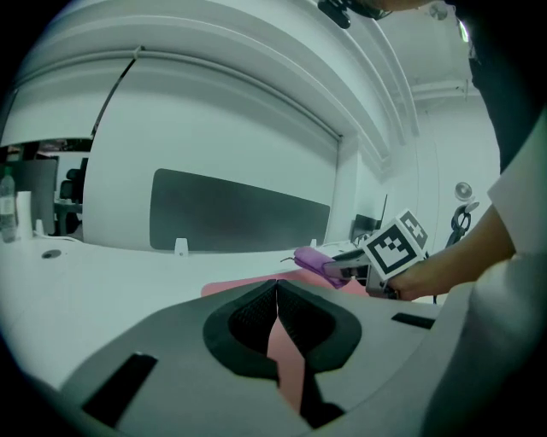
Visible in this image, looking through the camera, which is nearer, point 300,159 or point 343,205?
point 300,159

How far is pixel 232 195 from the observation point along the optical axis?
0.40 m

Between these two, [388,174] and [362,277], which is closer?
[362,277]

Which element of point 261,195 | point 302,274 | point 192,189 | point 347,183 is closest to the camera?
point 192,189

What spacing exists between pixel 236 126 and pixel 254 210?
1.756ft

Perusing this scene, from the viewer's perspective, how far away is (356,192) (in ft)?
3.35

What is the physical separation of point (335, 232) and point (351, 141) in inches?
35.73

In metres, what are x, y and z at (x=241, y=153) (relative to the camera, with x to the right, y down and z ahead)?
(-0.186, -0.360, 0.666)

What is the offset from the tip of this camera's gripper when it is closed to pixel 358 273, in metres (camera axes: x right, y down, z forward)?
(0.133, 0.042, 0.076)

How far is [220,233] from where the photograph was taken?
40.0 cm

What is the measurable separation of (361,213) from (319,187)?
1.903 feet

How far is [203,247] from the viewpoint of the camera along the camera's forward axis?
0.38m

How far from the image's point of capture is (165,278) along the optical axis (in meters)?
0.22

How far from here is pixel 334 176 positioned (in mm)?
1154

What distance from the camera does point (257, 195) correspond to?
44.9 cm

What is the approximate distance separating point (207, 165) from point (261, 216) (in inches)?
15.91

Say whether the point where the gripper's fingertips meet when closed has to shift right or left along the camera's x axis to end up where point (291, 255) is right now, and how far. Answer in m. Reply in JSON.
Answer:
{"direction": "right", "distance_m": 0.060}

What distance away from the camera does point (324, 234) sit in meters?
0.72

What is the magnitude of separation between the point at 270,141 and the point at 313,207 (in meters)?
0.50

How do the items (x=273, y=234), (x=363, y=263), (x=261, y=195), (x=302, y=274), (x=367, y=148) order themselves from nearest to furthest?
(x=363, y=263)
(x=302, y=274)
(x=261, y=195)
(x=273, y=234)
(x=367, y=148)

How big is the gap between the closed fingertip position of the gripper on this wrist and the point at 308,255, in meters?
0.20

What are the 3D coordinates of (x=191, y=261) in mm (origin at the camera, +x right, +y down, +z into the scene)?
(-242, 128, 324)

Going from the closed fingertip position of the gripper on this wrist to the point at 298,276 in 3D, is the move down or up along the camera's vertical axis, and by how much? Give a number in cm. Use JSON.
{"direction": "down", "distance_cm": 12.1}

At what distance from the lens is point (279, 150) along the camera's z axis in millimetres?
793

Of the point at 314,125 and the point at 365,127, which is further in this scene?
the point at 365,127

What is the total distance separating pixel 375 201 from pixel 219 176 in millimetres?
1815

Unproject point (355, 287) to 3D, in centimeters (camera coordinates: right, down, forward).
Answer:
(23.5, 20.5, 31.5)
